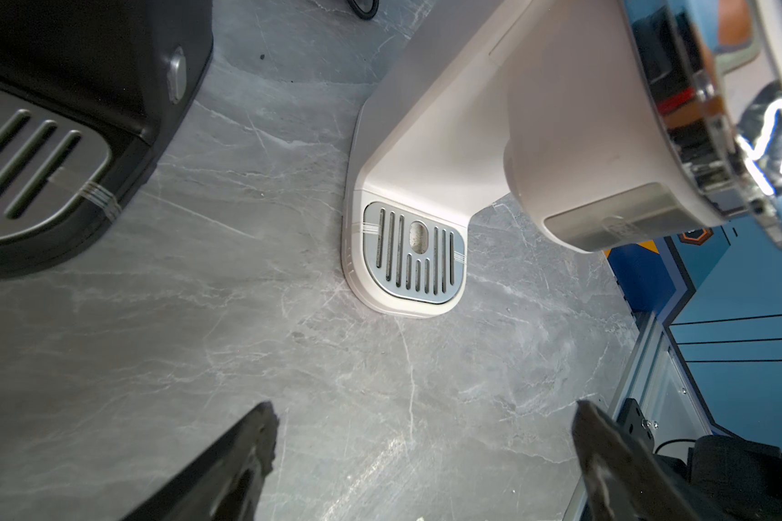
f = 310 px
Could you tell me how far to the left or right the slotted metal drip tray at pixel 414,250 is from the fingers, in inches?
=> 0.5 to the left
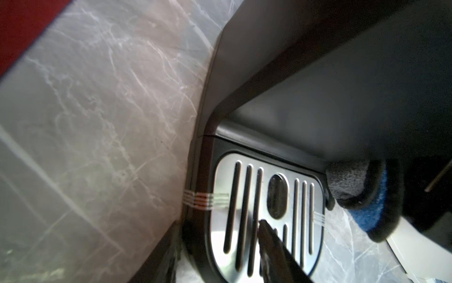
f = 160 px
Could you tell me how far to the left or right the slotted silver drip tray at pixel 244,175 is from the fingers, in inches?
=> 0.6 to the right
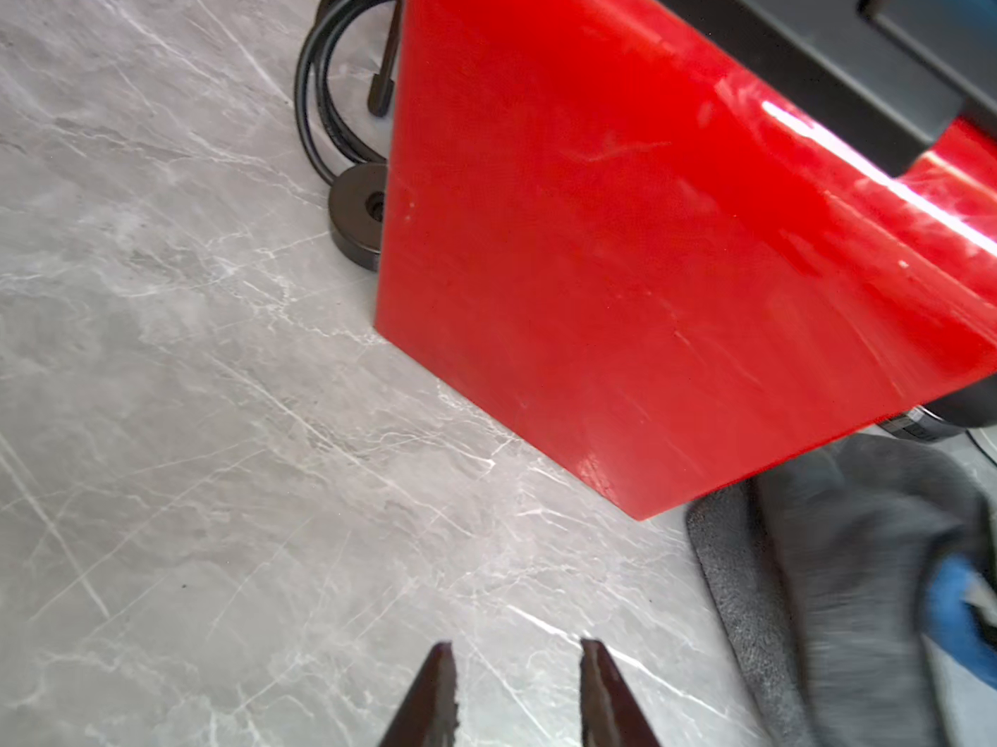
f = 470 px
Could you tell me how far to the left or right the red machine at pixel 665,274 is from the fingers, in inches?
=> 1.7 to the right
